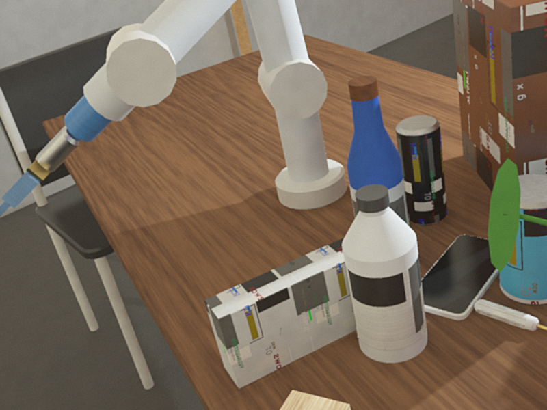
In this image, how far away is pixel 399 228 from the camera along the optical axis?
604 millimetres

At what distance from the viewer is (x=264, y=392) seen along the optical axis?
2.138ft

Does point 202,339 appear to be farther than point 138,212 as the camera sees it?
No

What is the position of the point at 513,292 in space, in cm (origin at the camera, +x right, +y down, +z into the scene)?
(24.7, 9.0, 68.5)

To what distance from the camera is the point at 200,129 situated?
1.319 metres

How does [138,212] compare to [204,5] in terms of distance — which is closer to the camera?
[204,5]

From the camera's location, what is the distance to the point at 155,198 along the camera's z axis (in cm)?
108.4

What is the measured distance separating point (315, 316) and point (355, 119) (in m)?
0.209

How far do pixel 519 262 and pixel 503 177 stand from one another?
0.169 m

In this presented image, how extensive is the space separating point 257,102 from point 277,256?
0.604 m

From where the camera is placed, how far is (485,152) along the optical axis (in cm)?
88.5

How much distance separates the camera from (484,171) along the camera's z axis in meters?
0.906

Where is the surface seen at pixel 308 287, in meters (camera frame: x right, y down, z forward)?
(0.035, 0.081, 0.655)

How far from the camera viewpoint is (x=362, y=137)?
705 mm

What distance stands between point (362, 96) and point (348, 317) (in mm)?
229

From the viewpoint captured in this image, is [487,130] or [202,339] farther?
[487,130]

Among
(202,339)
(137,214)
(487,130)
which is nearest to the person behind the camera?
(202,339)

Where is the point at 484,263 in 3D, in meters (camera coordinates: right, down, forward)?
(0.237, 0.066, 0.748)

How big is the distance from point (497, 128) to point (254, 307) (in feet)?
1.284

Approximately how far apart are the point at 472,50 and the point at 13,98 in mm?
1325

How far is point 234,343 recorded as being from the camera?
2.097 feet

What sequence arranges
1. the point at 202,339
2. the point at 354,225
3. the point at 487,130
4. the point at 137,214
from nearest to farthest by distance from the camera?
the point at 354,225 → the point at 202,339 → the point at 487,130 → the point at 137,214

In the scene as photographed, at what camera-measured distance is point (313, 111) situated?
88.8 cm
